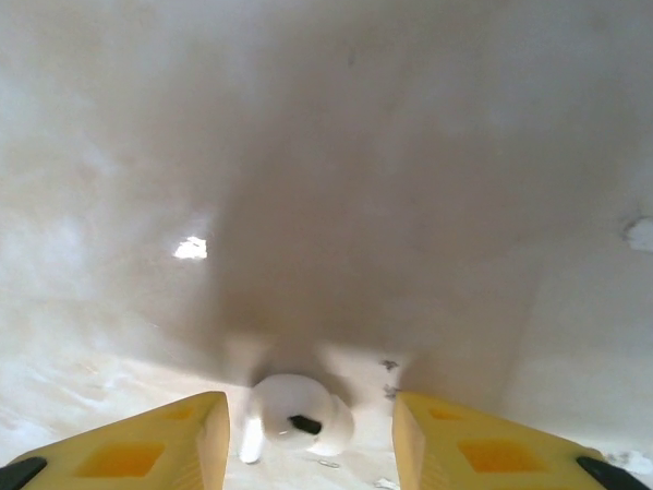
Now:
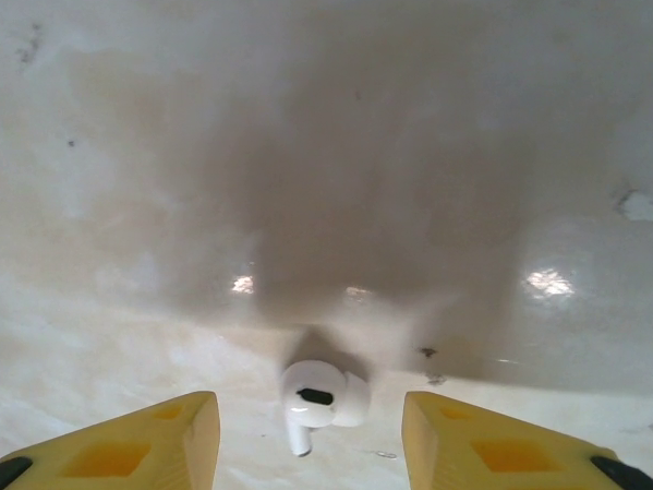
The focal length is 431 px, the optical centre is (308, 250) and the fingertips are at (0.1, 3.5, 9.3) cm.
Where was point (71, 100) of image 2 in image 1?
out of view
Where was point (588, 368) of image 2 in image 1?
[562, 399]
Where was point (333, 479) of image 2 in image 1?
[268, 483]
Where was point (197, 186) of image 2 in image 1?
[141, 146]
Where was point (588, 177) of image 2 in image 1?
[598, 196]
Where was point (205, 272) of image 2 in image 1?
[143, 250]
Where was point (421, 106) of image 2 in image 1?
[425, 86]
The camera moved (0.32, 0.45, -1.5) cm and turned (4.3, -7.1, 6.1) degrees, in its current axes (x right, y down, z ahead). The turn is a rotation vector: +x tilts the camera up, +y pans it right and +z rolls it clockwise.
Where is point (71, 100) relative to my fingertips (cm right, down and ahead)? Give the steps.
Match in image 1: out of view, so can't triangulate
Depth ≈ 9.5 cm
Right of the camera = (x - centre x) · depth / focal length = (71 - 308) · 9.5 / 431 = -5.2 cm
Down from the camera = (y - centre y) · depth / focal length = (100 - 250) · 9.5 / 431 = -3.3 cm
Offset = (right, down, depth) - fingertips = (-5.2, -3.3, 9.5) - (0.1, 3.5, 9.3) = (-5.3, -6.8, 0.2) cm
Between the fingers? no
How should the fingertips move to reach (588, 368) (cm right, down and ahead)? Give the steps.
Match in image 1: (562, 399)
Lens distortion: small
With the camera's turn undone = (562, 399) rotated by (-4.3, 7.1, -6.1) degrees = (668, 417)
Shift in x = 668 - 588 = 80 px
Pixels from centre = 668 - 308 = 360 px
Depth = (focal length · move right - pixels from centre · move ahead) / shift = (431 · 0.32 - 360 · (-1.5)) / 80 = (137.92 - (-540)) / 80 = 677.92 / 80 = 8.5 cm
Right of the camera = (x - centre x) · depth / focal length = (588 - 308) · 8.5 / 431 = 5.5 cm
Down from the camera = (y - centre y) · depth / focal length = (368 - 250) · 8.5 / 431 = 2.3 cm
Offset = (right, down, depth) - fingertips = (5.5, 2.3, 8.5) - (0.1, 3.5, 9.3) = (5.4, -1.2, -0.8) cm
Between the fingers? no
